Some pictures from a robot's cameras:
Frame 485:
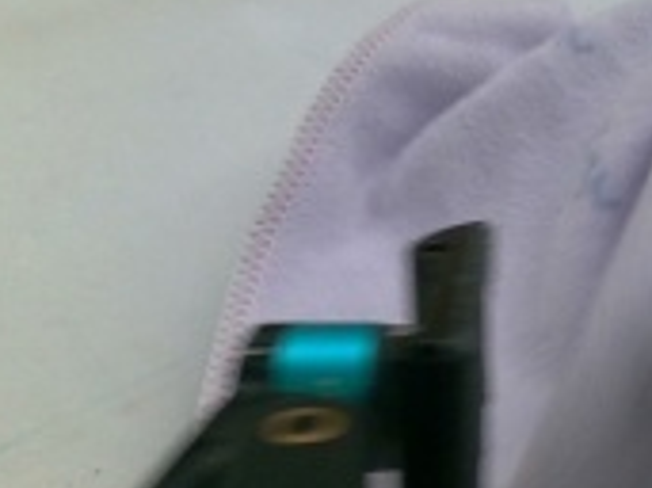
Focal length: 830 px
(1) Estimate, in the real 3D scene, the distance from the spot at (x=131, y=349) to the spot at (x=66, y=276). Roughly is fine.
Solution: Around 1 in.
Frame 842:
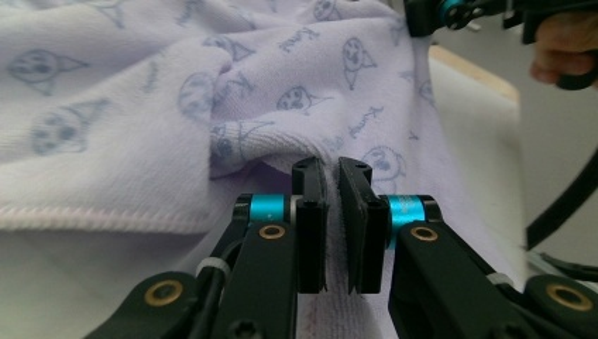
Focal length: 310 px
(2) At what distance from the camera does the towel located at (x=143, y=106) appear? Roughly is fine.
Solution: It's about 5 in away.
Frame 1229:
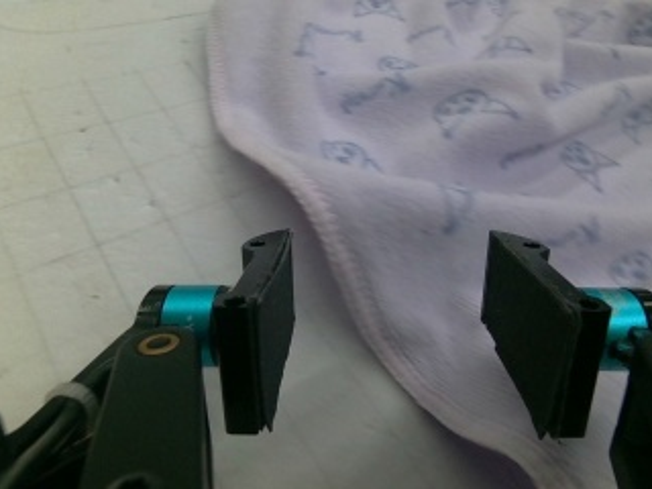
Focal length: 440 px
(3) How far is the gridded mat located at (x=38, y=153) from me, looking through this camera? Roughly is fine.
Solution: Around 6 in.
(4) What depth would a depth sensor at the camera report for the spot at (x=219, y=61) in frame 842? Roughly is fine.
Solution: Estimated at 6 in.
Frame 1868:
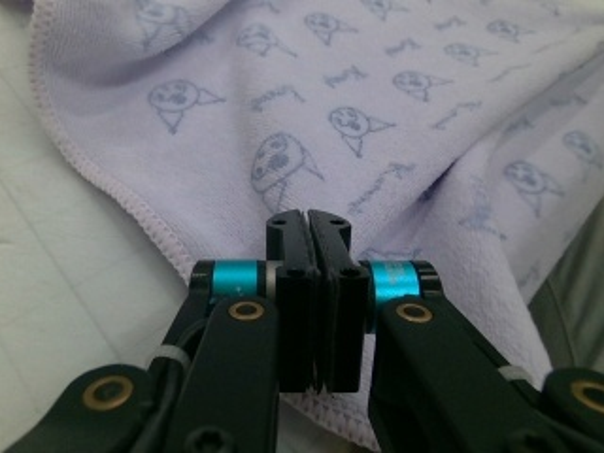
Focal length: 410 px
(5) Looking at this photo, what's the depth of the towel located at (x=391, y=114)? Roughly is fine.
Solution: It's 7 in away.
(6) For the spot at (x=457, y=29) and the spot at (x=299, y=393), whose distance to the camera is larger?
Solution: Probably the spot at (x=457, y=29).
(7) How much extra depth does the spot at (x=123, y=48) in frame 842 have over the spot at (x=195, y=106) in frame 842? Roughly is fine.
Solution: I'd say 1 in.
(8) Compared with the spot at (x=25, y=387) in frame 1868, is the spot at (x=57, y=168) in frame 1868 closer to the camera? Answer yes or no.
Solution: No
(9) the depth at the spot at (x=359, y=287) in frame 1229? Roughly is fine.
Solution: 4 in or so.
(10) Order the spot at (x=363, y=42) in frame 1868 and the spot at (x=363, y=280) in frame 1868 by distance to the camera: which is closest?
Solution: Looks like the spot at (x=363, y=280) in frame 1868.
